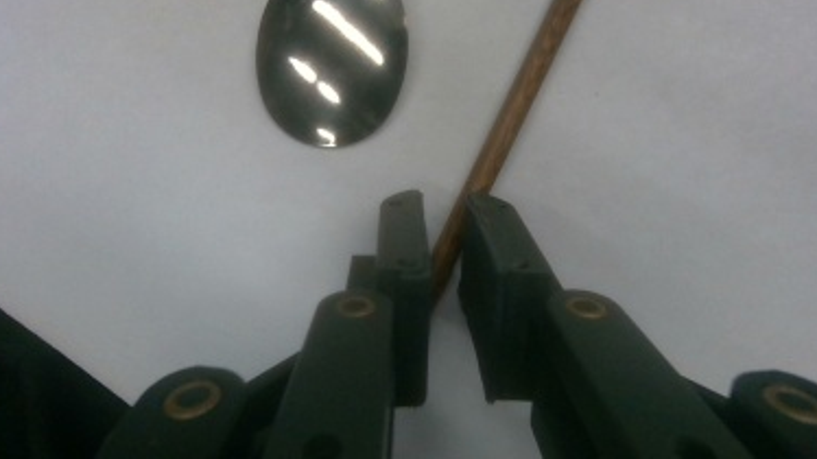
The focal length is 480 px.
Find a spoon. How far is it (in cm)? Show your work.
Pixel: (333, 53)
Edge pixels: (258, 41), (407, 41)
Span in pixels = 407 - 258 = 149 px
Real span: about 3.7 cm
Distance from the camera = focal length * real span / span in pixels = 480 * 3.7 / 149 = 11.9 cm
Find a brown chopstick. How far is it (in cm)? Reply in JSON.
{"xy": [527, 75], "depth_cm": 11.9}
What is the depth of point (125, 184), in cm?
11.4
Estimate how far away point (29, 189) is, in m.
0.113
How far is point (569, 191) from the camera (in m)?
0.115
